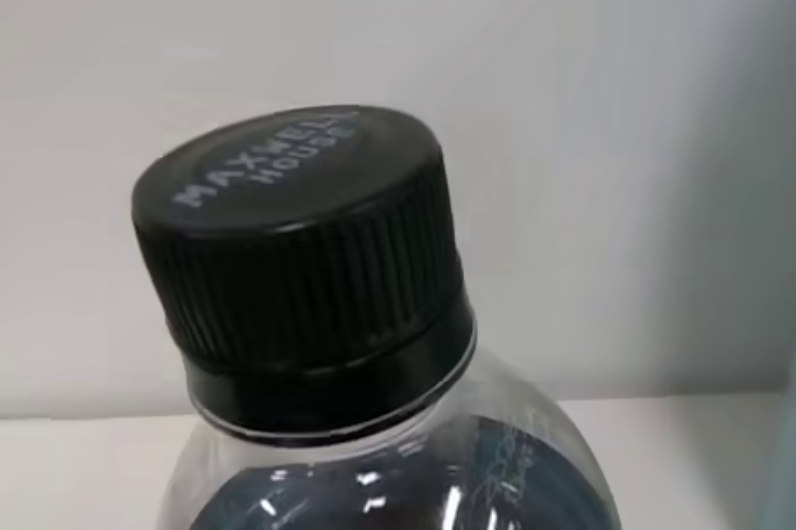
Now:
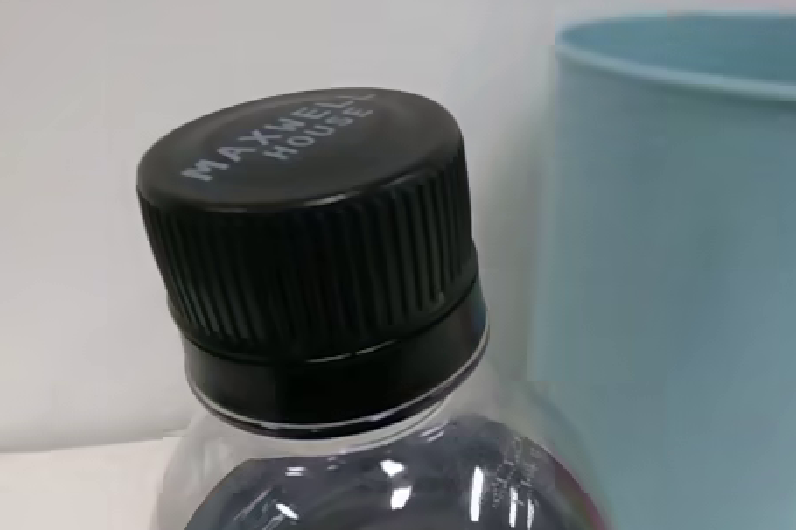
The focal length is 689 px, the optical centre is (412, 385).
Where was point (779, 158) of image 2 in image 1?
out of view
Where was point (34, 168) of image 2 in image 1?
[93, 44]
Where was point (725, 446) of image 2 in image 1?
out of view
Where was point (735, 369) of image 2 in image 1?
out of view
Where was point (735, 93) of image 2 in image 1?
out of view
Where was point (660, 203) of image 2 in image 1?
out of view
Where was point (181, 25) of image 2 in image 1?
out of view
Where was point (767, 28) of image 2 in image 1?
out of view
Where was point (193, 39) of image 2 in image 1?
out of view
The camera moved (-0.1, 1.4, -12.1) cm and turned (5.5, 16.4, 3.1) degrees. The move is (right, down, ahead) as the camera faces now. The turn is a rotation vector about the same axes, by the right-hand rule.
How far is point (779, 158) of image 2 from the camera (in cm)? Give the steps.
In image 1: out of view, so can't triangulate
Depth ≈ 19.7 cm
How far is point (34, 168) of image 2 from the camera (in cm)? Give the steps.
In image 1: (93, 44)
Lens distortion: small
Without the rotation = (93, 44) rotated by (-5.5, -16.4, -3.1) degrees = (-189, 90)
Parallax in x = -189 − 34 = -223 px
Pixels from centre = -189 − 412 = -601 px
Depth = (focal length × move right − pixels from centre × move ahead) / parallax = (689 × (-0.1) − (-601) × (-12.1)) / (-223) = (-68.9 − 7272.1) / (-223) = -7341 / (-223) = 32.9 cm
